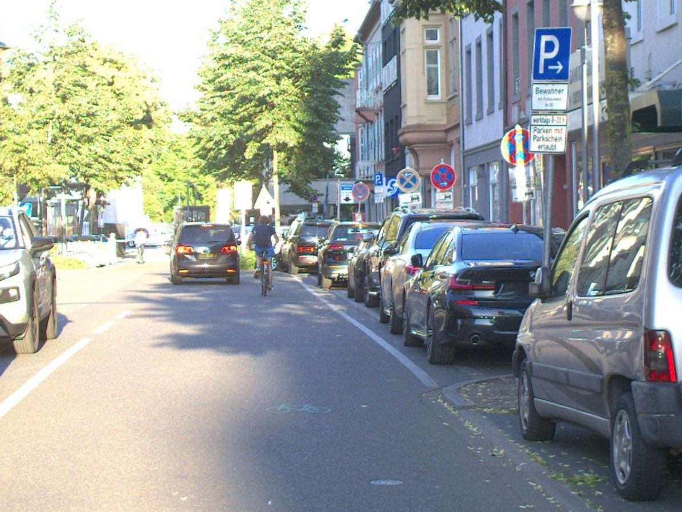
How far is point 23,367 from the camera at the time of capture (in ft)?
64.4

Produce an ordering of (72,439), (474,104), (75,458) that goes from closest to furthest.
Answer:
(75,458)
(72,439)
(474,104)

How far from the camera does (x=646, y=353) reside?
1015cm

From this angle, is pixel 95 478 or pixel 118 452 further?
pixel 118 452

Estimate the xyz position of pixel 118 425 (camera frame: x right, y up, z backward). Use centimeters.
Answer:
(-164, -124, -1438)

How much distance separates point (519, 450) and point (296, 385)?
5.24m

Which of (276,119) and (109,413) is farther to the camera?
(276,119)

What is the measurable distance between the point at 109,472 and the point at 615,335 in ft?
10.5

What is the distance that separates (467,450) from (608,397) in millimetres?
2306

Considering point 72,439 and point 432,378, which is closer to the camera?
point 72,439

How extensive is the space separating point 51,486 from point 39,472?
2.06 feet

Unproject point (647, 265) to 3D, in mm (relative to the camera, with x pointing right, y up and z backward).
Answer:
(1594, -48, -10207)

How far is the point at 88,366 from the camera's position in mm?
19616

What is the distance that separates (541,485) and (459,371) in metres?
8.31

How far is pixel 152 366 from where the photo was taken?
65.0ft

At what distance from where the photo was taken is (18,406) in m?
15.7

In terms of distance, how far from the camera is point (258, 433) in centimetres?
1386

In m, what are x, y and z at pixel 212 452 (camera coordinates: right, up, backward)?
(-0.85, -1.28, -12.83)

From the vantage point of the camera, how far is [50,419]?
14.8 m

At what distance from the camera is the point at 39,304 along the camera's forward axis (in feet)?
68.1

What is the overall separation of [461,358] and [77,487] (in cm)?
924

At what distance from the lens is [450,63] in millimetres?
64017

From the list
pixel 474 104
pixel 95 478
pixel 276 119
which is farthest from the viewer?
pixel 276 119
